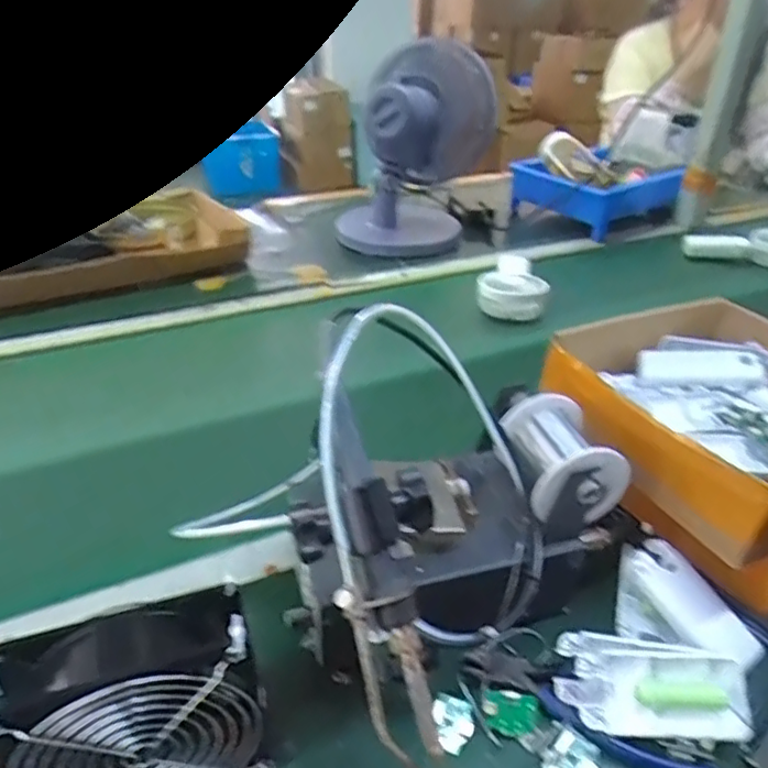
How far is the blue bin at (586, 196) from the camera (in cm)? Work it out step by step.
Edge pixels: (512, 192), (674, 205)
Actual size ≈ 28.9 cm
Apparent size = √((674 - 512)² + (205 - 192)²) = 163 px
Focal length ≈ 650 px
Distance from the camera = focal length · actual size / apparent size = 650 · 28.9 / 163 = 115.2 cm
